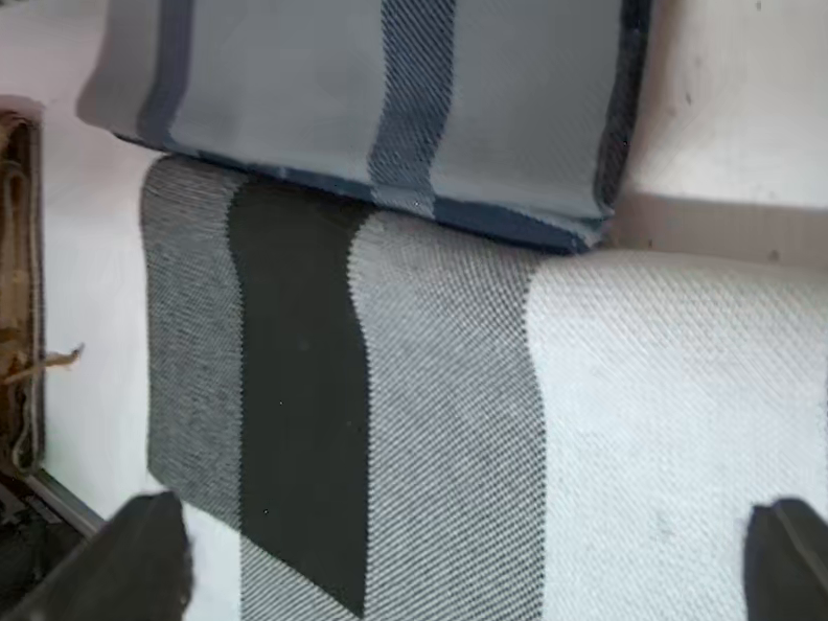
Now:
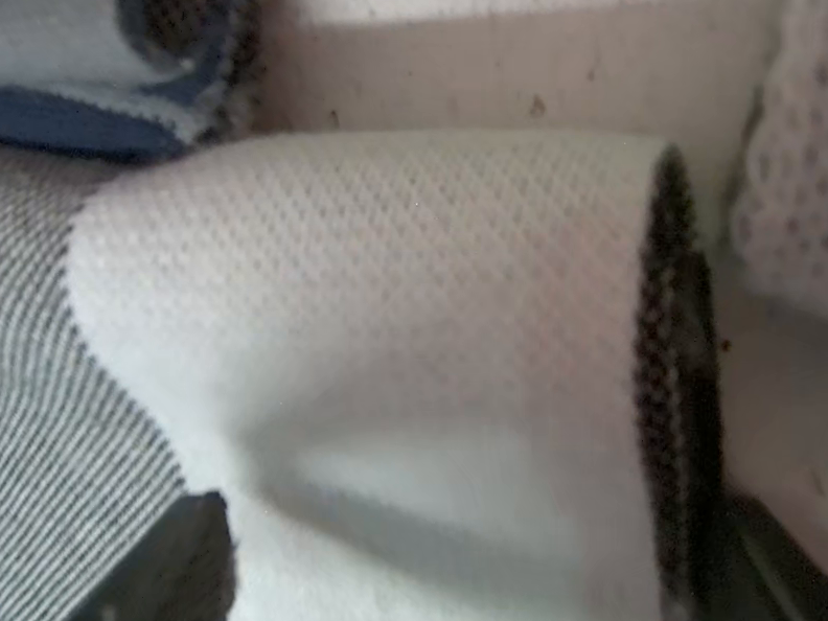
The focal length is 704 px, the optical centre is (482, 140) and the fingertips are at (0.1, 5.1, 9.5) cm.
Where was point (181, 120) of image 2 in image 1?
[588, 235]
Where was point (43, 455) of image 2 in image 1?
[444, 411]
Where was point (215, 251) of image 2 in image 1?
[614, 301]
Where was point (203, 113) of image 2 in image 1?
[599, 233]
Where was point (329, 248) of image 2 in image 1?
[677, 307]
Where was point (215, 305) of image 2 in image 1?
[610, 327]
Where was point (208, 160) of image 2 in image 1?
[603, 257]
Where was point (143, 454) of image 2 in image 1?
[521, 413]
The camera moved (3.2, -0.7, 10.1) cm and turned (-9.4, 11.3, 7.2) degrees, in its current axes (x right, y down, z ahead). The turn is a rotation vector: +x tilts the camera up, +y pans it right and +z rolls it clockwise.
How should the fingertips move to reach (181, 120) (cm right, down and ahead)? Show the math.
Same point in image 1: (588, 235)
Lens distortion: small
Without the rotation = (588, 235) rotated by (9.4, -11.3, -7.2) degrees = (452, 113)
Parallax in x = 452 - 181 = 271 px
Pixels from centre = 452 - 482 = -30 px
Depth = (focal length * move right - pixels from centre * move ahead) / parallax = (704 * 3.2 - (-30) * 10.1) / 271 = (2252.8 - (-303)) / 271 = 2555.8 / 271 = 9.4 cm
Right of the camera = (x - centre x) * depth / focal length = (181 - 482) * 9.4 / 704 = -4.0 cm
Down from the camera = (y - centre y) * depth / focal length = (120 - 140) * 9.4 / 704 = -0.3 cm
From the fingertips = (right, down, depth) - fingertips = (-4.0, -0.3, 9.4) - (0.1, 5.1, 9.5) = (-4.1, -5.4, -0.1) cm
Would the fingertips close on that exact spot? no
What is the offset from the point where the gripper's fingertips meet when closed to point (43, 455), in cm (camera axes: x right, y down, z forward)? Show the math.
Same point in image 1: (444, 411)
Lens distortion: small
Without the rotation = (444, 411) rotated by (9.4, -11.3, -7.2) degrees = (334, 301)
Parallax in x = 334 - 43 = 291 px
Pixels from centre = 334 - 482 = -148 px
Depth = (focal length * move right - pixels from centre * move ahead) / parallax = (704 * 3.2 - (-148) * 10.1) / 291 = (2252.8 - (-1494.8)) / 291 = 3747.6 / 291 = 12.9 cm
Right of the camera ~ -8.0 cm
Down from the camera ~ 5.4 cm
From the fingertips = (right, down, depth) - fingertips = (-8.0, 5.4, 12.9) - (0.1, 5.1, 9.5) = (-8.1, 0.3, 3.4) cm
Would the fingertips close on that exact spot? no
